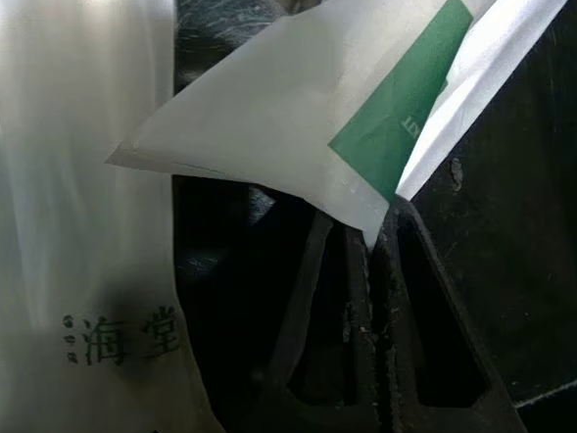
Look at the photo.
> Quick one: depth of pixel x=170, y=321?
Somewhere near 124 millimetres.
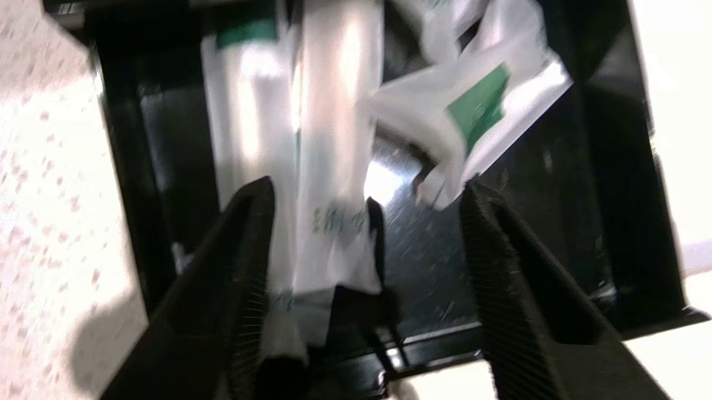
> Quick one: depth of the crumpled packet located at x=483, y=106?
Somewhere near 187 millimetres.
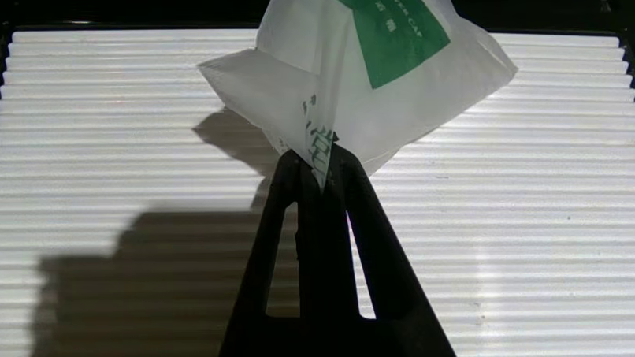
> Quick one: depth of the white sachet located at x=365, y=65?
Somewhere near 127 millimetres.
